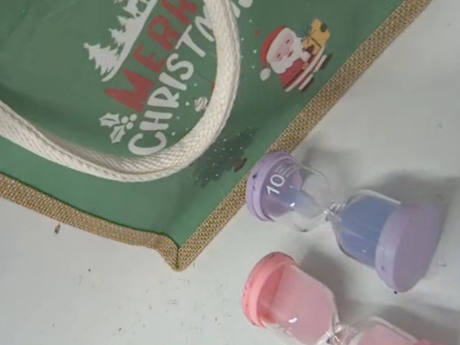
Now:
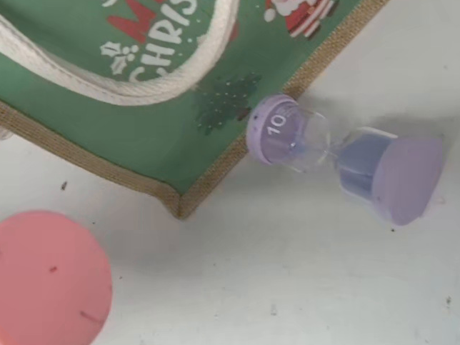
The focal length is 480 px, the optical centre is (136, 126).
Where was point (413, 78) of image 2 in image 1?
[408, 136]
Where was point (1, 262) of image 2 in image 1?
moved
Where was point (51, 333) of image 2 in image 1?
moved
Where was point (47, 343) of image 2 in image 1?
moved
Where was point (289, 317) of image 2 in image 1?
out of view
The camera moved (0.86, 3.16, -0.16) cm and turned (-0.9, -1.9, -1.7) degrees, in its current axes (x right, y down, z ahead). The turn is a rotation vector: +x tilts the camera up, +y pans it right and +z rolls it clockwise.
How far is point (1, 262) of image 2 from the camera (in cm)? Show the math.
Match in image 1: it moved, so can't triangulate
Depth by eye ≈ 13.6 cm
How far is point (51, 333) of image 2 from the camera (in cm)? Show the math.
Match in image 1: it moved, so can't triangulate
Depth by eye ≈ 13.3 cm
